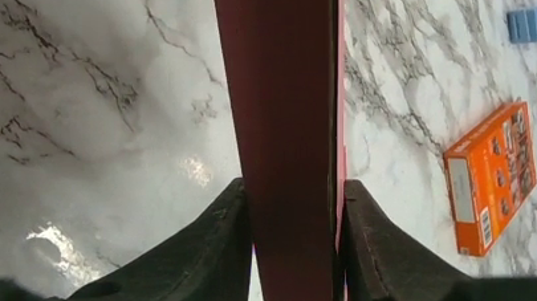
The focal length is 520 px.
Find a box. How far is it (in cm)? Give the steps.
Location: (491, 167)
Edge pixels: (484, 119), (498, 235)
Apparent span = sqrt((498 - 484)**2 + (235 - 119)**2) = 117 px
Real span ~ 11.2 cm
Distance = focal length * real span / apparent span = 520 * 11.2 / 117 = 49.8 cm
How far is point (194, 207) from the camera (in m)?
0.250
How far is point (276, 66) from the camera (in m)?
0.104
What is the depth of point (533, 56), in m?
0.682
